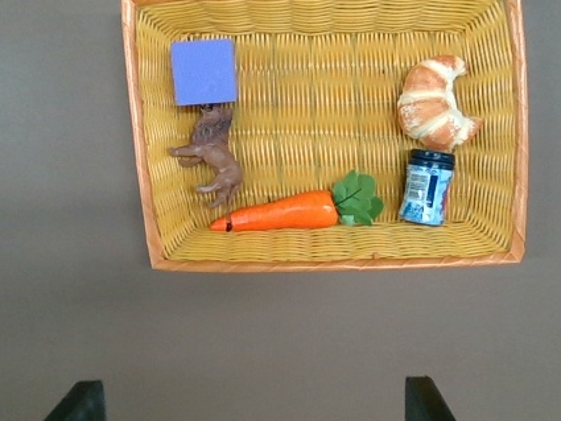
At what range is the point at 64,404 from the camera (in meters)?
0.134

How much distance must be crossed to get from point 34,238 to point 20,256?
29 millimetres

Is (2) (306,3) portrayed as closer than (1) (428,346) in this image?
Yes

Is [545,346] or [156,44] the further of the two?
[545,346]

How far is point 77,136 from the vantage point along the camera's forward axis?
0.578m

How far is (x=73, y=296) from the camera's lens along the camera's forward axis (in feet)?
1.966

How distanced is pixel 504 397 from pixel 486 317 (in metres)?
0.101

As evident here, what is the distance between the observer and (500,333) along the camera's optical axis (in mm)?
583

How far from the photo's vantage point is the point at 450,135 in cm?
51.9

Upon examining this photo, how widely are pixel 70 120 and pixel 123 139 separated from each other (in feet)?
0.208

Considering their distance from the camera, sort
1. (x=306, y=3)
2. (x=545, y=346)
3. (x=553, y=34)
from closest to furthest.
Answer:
(x=306, y=3) < (x=553, y=34) < (x=545, y=346)

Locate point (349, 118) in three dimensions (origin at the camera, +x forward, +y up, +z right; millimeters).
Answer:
(556, 101, 75)

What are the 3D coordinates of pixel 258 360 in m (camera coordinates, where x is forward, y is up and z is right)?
(0.598, -0.175, -0.026)

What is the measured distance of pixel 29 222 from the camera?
59.2 cm

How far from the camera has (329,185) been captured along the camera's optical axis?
0.568 m

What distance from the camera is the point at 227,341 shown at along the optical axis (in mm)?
596

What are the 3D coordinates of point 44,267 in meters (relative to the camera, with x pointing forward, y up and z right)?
(0.597, -0.066, -0.274)

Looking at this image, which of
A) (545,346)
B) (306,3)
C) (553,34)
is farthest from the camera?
(545,346)

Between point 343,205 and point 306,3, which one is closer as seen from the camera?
point 306,3

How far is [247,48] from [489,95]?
26.0cm

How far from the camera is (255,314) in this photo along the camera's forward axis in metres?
0.591

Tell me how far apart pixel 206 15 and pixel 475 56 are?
0.287 metres

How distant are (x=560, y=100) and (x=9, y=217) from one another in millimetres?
633
